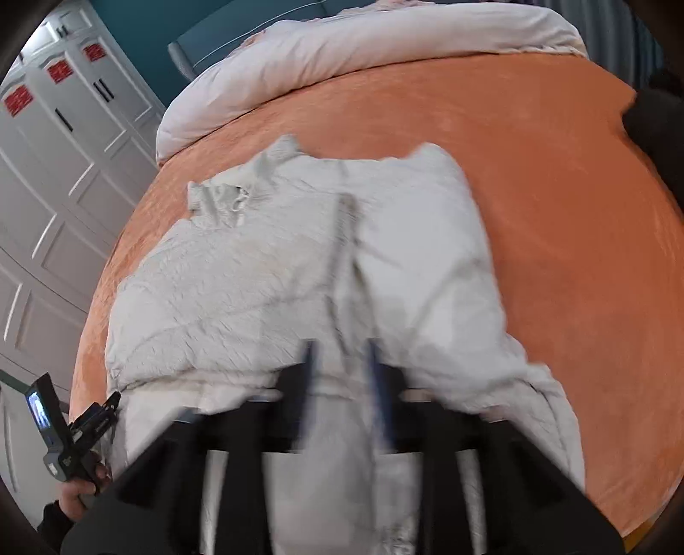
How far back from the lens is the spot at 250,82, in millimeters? ~612 mm
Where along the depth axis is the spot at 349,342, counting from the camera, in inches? ~5.9 in
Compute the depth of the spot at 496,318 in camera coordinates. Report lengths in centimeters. ~12.9 cm
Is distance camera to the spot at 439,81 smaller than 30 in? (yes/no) Yes
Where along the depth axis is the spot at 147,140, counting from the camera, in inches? ~49.8 in
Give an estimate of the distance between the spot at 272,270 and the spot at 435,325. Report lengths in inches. ~5.0 in
